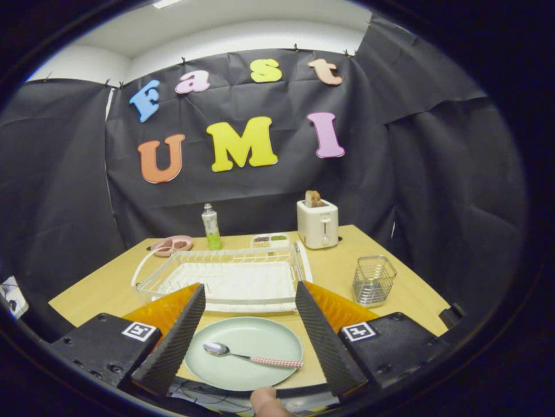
Estimate depth: the green bottle at column 211, row 227. [centimetres] Leave out the unit.
Answer: 69.9
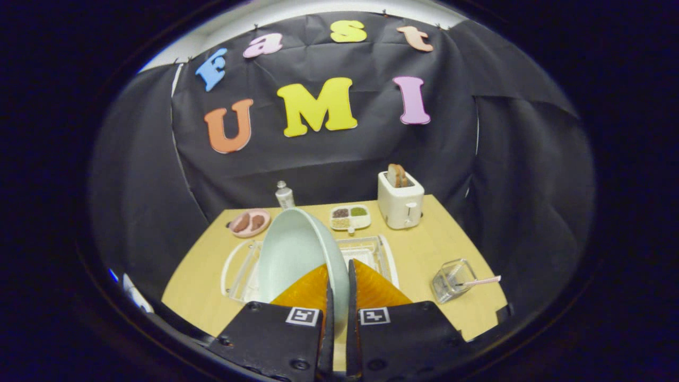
Estimate depth: the pink plate at column 249, row 222. [centimetres] Leave out the unit.
Answer: 69.1
